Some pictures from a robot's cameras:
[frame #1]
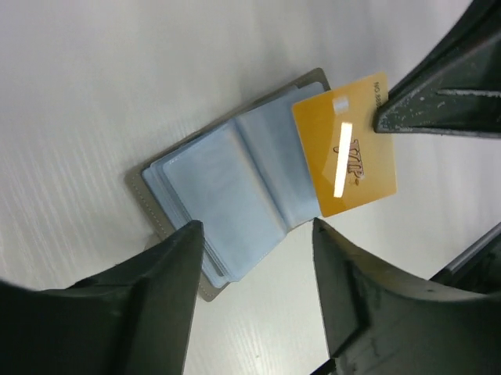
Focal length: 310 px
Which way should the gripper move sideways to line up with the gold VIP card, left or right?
Right.
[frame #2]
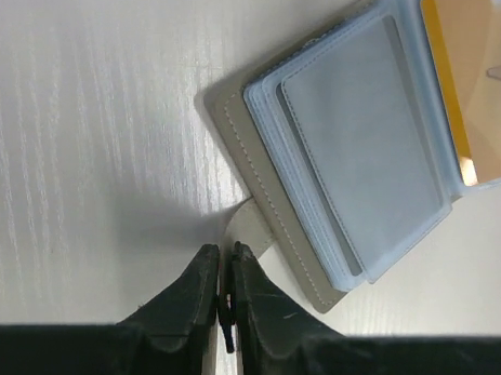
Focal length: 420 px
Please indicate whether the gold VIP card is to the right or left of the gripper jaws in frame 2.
Right.
